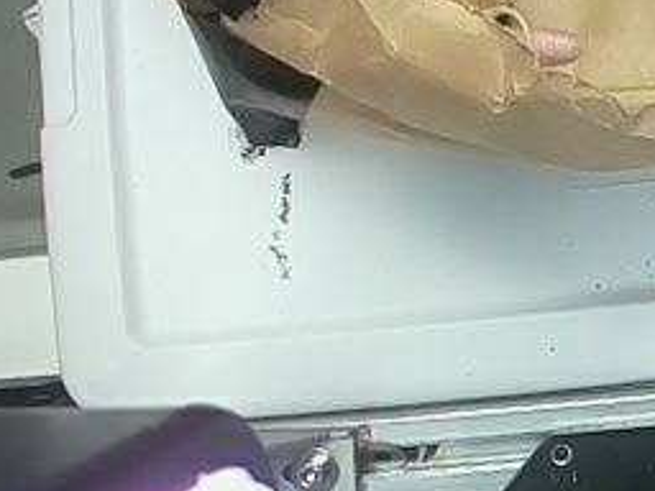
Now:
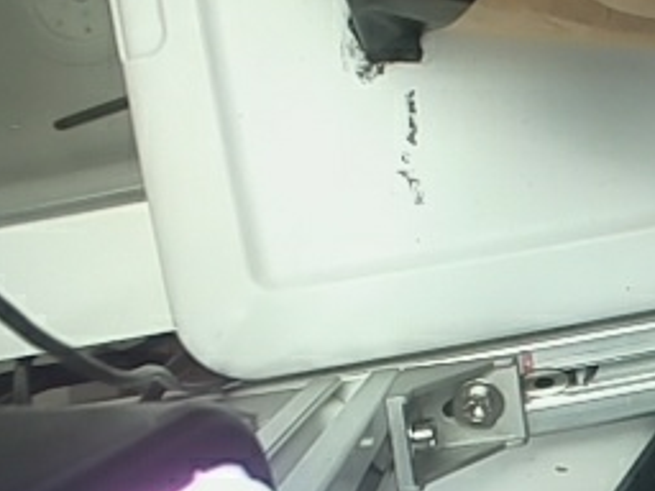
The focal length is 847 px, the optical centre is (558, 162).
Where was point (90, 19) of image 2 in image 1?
hidden
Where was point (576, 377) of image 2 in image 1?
[417, 453]
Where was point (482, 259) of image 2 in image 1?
[337, 334]
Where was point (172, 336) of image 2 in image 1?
[58, 379]
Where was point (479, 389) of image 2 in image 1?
[318, 457]
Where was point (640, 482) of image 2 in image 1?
out of view
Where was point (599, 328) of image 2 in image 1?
[441, 409]
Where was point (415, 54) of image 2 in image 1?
[294, 140]
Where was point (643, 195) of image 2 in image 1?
[492, 286]
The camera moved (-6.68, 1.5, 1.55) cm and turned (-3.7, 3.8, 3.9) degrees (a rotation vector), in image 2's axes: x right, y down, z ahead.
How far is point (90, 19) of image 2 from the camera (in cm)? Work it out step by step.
In image 1: hidden, so can't triangulate
Depth ≈ 34.1 cm
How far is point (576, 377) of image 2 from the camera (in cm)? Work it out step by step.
In image 1: (417, 453)
Lens distortion: small
With the camera's turn undone = (417, 453) rotated by (3.7, -3.8, -3.9) degrees = (380, 407)
Disparity in x = 380 - 576 = -196 px
Pixels from centre = 380 - 558 = -178 px
Depth = (focal length * move right - pixels from centre * move ahead) / disparity = (847 * (-6.68) - (-178) * 1.55) / (-196) = (-5657.96 - (-275.9)) / (-196) = -5382.06 / (-196) = 27.5 cm
